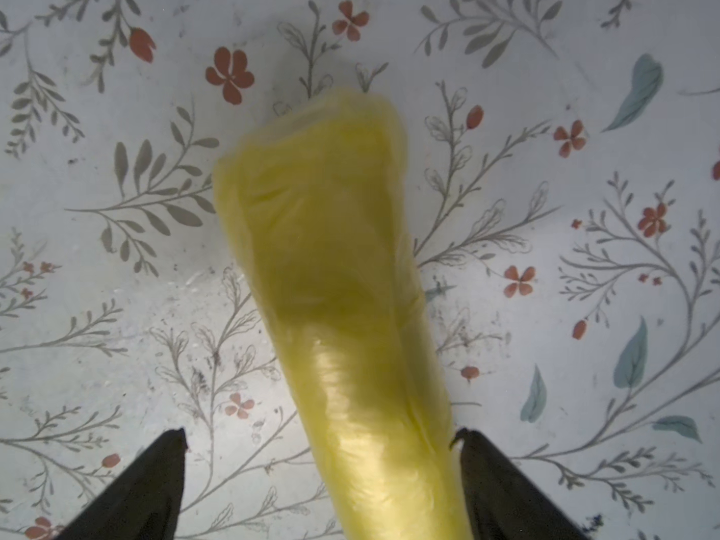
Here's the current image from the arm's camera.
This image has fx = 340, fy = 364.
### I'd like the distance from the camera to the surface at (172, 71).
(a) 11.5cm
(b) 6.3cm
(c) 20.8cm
a

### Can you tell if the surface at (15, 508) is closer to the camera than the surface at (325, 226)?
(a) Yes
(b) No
b

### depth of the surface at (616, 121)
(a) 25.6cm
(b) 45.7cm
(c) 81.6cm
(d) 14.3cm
d

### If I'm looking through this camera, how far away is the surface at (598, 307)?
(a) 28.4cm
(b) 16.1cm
b

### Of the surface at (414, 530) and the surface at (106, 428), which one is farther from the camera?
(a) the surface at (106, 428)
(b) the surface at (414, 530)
a

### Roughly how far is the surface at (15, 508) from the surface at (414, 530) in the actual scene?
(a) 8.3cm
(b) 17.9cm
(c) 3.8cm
b

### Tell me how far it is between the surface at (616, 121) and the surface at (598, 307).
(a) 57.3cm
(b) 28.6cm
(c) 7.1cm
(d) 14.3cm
c

